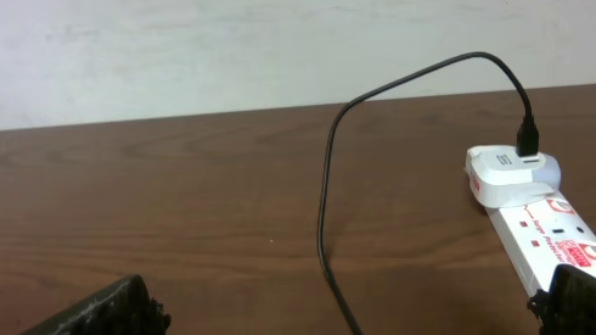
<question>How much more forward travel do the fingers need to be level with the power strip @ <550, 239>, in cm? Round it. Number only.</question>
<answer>18</answer>
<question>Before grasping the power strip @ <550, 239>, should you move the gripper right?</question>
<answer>Yes.</answer>
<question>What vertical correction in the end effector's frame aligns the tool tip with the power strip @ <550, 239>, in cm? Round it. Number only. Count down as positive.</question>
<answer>10</answer>
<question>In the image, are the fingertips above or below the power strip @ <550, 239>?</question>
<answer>Below.</answer>
